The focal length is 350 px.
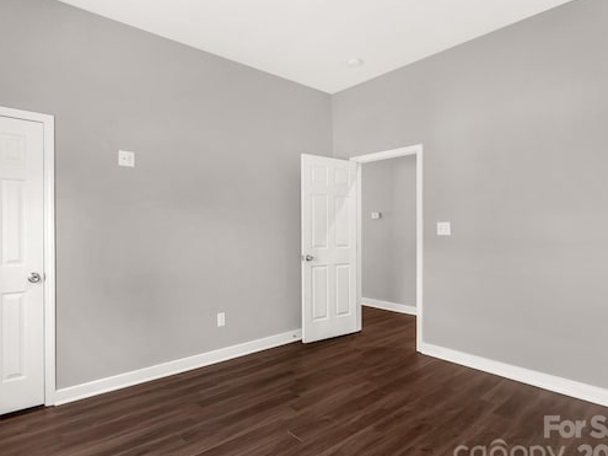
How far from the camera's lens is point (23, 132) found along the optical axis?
2.45 metres

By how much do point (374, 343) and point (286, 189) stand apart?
81.5 inches

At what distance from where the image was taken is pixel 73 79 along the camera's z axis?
8.76ft

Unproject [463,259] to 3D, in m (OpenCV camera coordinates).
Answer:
(1.56, 0.32, 3.58)

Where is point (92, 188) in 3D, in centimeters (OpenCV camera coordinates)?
(-175, -32, 275)

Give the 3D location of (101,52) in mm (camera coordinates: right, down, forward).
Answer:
(-1728, -1491, 2818)

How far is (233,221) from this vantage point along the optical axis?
367 centimetres

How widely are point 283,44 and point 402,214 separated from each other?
3438 mm

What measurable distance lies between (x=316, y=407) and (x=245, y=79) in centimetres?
330

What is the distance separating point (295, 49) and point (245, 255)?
86.4 inches

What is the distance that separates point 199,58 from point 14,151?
6.19 feet

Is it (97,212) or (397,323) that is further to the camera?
(397,323)

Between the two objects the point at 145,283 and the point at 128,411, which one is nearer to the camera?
the point at 128,411

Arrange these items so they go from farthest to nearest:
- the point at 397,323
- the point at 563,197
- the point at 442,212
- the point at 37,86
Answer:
1. the point at 397,323
2. the point at 442,212
3. the point at 563,197
4. the point at 37,86

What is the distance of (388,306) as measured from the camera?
19.5 feet

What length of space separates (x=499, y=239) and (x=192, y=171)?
9.71ft

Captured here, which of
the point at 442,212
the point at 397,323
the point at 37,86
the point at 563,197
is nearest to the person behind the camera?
the point at 37,86

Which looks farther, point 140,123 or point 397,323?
point 397,323

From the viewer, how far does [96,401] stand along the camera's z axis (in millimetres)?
2644

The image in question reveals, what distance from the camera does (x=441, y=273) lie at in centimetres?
374

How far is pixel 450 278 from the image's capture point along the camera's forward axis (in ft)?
12.1

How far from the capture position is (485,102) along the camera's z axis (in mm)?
3432

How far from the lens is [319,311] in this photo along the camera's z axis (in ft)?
13.8
